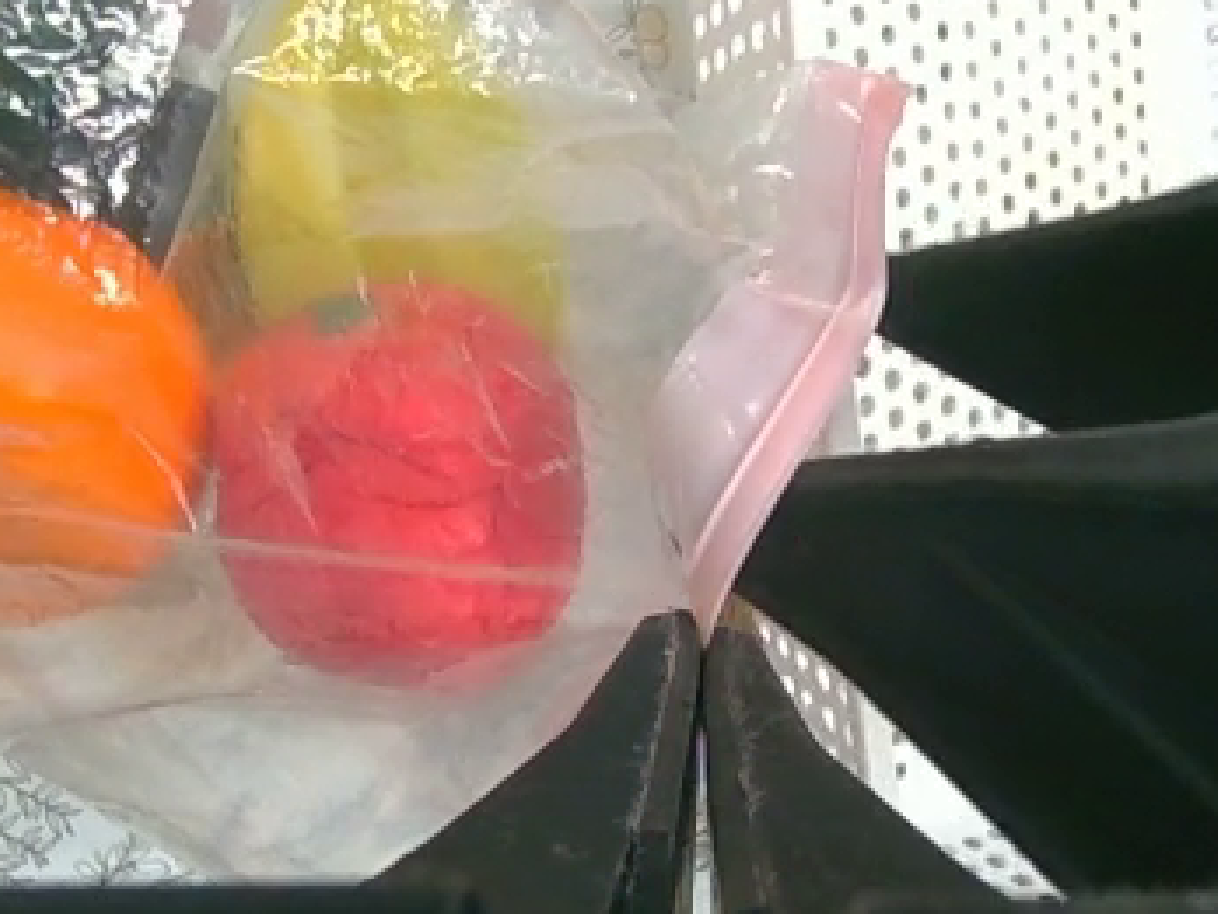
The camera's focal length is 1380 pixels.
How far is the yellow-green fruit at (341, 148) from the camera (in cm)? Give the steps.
Actual span ≈ 5.3 cm
Opposite edges: (236, 148), (523, 148)
Apparent span = 523 - 236 = 287 px
Distance = focal length × actual span / apparent span = 1380 × 5.3 / 287 = 25.5 cm
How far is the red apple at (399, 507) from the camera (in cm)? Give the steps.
Actual span ≈ 7.0 cm
Opposite edges: (399, 285), (399, 681)
Apparent span = 681 - 285 = 396 px
Distance = focal length × actual span / apparent span = 1380 × 7.0 / 396 = 24.4 cm
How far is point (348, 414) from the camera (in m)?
0.234
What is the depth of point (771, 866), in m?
0.082
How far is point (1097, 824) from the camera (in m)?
0.169
